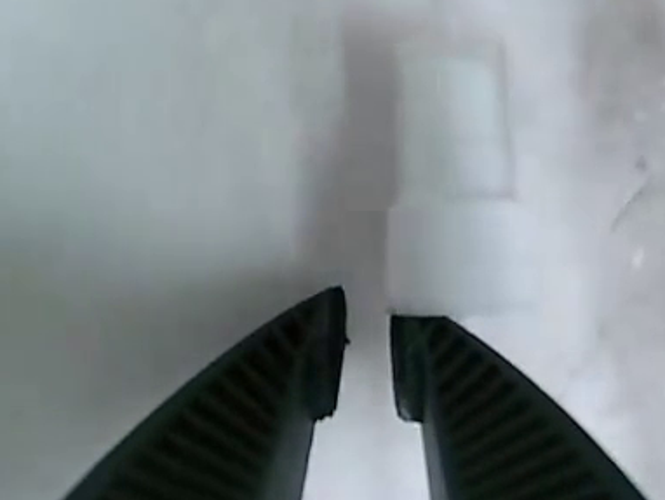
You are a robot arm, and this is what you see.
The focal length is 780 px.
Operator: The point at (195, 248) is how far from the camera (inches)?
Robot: 5.2
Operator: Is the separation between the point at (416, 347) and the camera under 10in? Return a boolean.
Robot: True
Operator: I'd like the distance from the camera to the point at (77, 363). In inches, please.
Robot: 5.0
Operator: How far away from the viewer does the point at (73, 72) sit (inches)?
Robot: 5.0
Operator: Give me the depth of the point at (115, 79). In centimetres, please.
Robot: 12.8
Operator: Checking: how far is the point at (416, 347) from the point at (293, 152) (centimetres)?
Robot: 4.0
